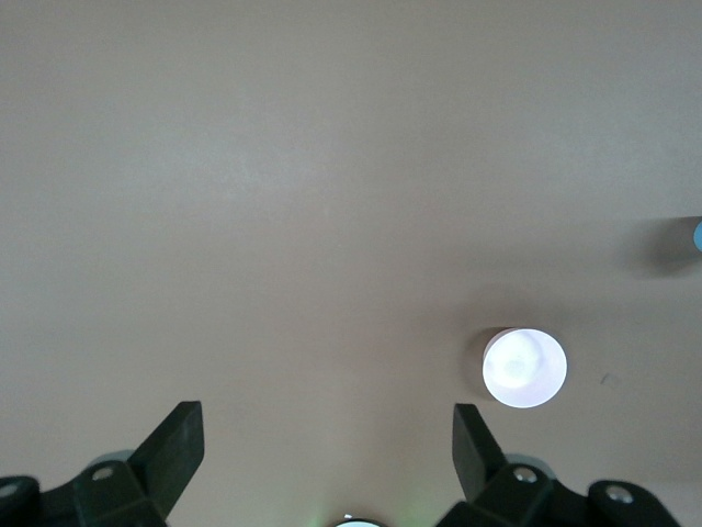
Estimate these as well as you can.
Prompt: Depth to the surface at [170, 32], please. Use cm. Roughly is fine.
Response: 60 cm

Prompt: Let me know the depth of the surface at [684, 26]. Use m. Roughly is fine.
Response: 0.57 m

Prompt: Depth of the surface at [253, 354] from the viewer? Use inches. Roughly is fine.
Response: 26 in

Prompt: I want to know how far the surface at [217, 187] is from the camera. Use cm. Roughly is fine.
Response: 63 cm

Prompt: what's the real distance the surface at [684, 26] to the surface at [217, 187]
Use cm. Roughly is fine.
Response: 68 cm

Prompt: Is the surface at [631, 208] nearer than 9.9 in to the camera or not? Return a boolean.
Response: False

